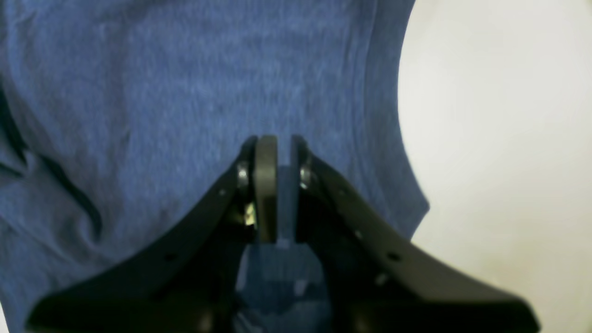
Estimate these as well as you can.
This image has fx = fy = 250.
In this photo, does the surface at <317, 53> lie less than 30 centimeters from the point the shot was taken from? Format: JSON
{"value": true}
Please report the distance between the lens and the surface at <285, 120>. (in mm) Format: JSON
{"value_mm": 148}
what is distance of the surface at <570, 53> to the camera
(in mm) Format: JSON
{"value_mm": 141}
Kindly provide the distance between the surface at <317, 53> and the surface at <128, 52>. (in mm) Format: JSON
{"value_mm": 112}
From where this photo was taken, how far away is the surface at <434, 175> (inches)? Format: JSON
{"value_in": 5.9}
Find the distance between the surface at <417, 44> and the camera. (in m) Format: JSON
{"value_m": 0.151}
